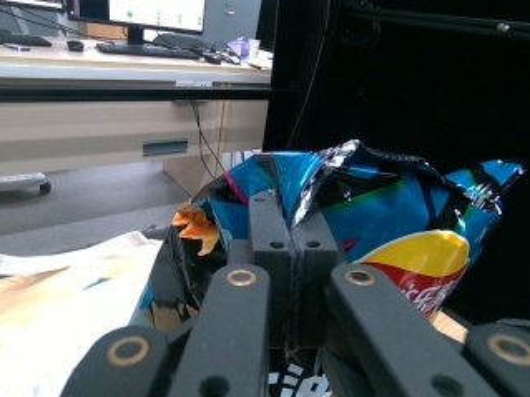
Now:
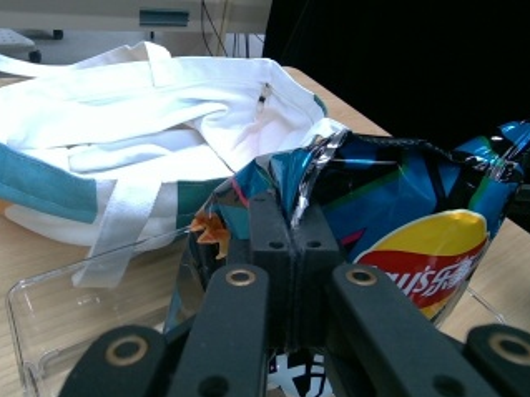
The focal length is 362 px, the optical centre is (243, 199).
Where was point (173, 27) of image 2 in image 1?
[174, 154]
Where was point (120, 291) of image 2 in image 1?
out of view
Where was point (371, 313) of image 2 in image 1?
on the gripper
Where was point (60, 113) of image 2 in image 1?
[81, 331]
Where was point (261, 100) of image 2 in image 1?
hidden
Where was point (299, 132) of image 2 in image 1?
hidden
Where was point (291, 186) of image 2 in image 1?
moved
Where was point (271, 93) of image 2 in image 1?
hidden
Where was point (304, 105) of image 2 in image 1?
hidden
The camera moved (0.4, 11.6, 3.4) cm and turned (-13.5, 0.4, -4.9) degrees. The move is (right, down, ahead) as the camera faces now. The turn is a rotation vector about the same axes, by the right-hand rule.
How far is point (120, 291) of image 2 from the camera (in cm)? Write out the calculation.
Same point in image 1: out of view, so can't triangulate
Estimated depth: about 27.6 cm
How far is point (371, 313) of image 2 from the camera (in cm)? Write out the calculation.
Same point in image 1: it moves with the camera, so can't triangulate
Estimated depth: about 6.2 cm
